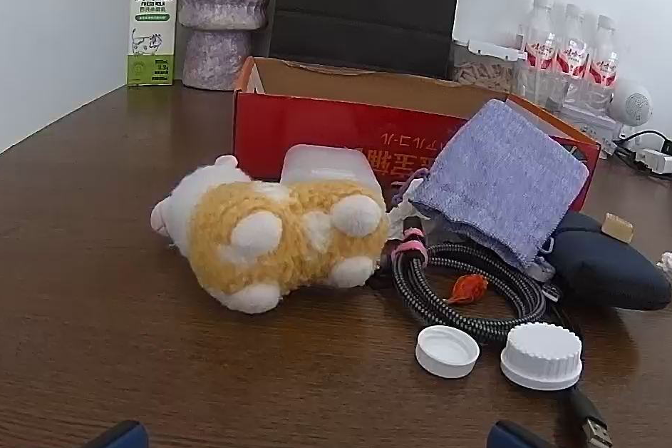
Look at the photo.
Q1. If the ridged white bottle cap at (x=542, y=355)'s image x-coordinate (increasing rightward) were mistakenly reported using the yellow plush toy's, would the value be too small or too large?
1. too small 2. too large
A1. 1

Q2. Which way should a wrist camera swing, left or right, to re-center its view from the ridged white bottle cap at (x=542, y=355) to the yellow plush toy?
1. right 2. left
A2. 2

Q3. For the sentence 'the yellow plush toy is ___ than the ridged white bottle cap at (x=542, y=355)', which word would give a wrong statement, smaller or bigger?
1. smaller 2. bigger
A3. 1

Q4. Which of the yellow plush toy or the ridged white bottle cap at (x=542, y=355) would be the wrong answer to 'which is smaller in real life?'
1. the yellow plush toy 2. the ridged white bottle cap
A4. 1

